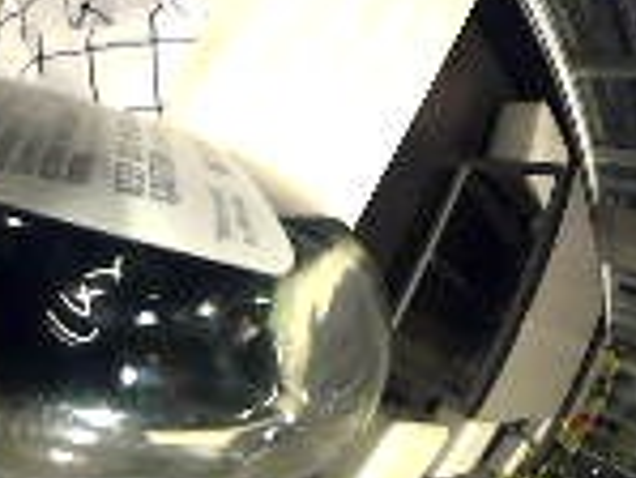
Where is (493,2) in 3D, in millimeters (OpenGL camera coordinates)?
(920, 1270, -1336)

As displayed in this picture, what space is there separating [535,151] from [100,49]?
166.8cm

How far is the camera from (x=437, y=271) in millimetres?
1457

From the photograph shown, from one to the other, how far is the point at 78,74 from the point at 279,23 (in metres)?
0.22

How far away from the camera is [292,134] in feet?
1.20

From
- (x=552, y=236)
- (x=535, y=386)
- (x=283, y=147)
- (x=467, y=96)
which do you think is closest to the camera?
(x=283, y=147)

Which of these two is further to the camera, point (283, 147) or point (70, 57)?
point (283, 147)

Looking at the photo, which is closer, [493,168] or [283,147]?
[283,147]

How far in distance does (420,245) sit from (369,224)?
323 millimetres

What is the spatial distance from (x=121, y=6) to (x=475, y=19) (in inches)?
76.18

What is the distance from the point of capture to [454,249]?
5.025 feet

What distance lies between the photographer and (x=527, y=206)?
1778 mm

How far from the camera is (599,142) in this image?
2.17 meters

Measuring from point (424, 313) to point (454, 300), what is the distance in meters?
0.24

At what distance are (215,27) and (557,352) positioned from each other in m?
1.59

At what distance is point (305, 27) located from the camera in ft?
1.14

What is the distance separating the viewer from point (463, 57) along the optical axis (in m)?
1.46

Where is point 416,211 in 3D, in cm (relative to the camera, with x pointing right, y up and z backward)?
(43.5, 12.6, -139.4)

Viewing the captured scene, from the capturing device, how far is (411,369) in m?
1.50

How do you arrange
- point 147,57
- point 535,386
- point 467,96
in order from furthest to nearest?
1. point 467,96
2. point 535,386
3. point 147,57

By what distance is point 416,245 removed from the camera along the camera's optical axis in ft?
4.66

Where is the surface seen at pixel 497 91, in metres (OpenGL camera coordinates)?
(1.039, 0.869, -1.639)
